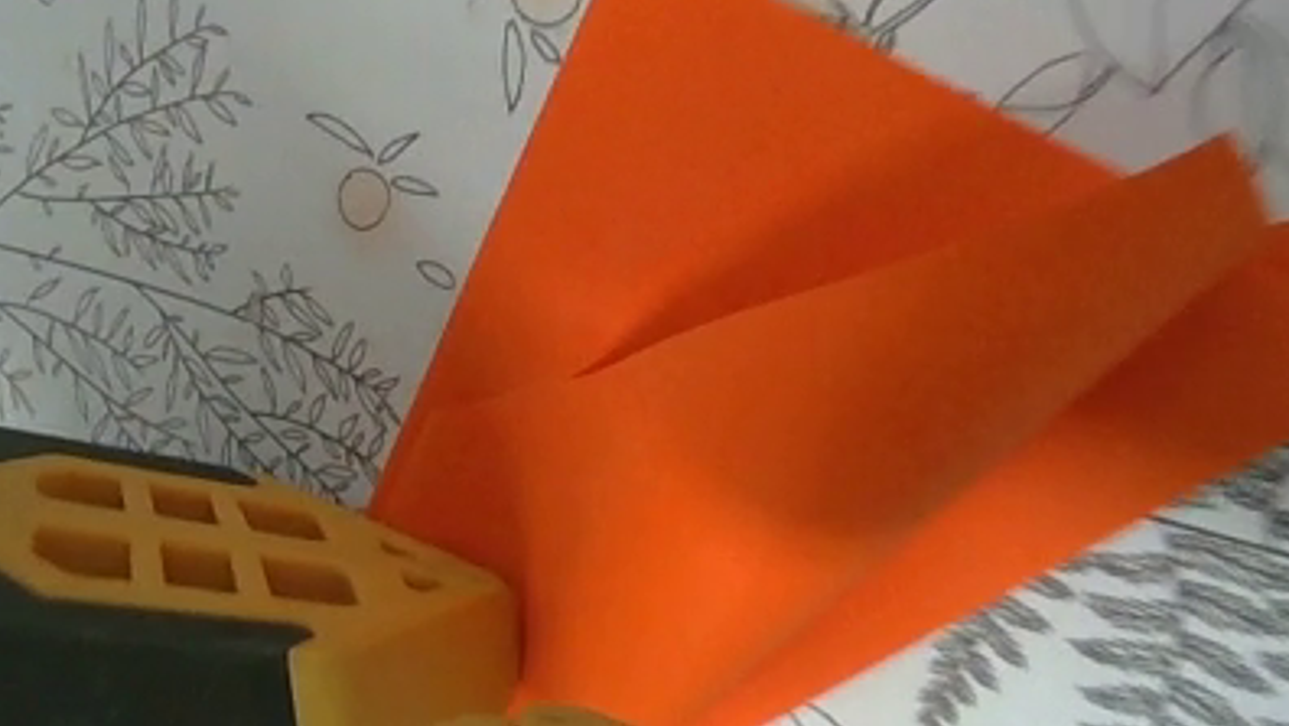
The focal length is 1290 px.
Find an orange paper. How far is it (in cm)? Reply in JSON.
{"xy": [815, 356], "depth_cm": 11.9}
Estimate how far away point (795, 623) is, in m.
0.13
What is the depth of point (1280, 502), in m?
0.11
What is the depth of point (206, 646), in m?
0.12
